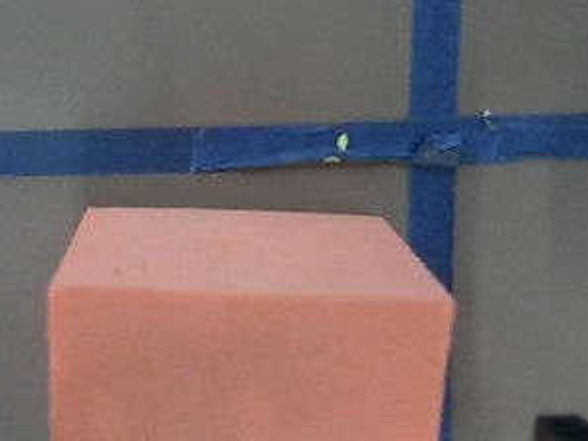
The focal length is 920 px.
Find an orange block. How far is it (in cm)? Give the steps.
Pixel: (250, 356)
Edge pixels: (52, 395), (440, 401)
Apparent span = √((440 - 52)² + (401 - 395)²) = 388 px
Actual span ≈ 5.9 cm
Depth = focal length × actual span / apparent span = 920 × 5.9 / 388 = 14.0 cm
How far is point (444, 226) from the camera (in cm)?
19.6
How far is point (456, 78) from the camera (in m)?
0.193
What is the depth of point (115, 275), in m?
0.143
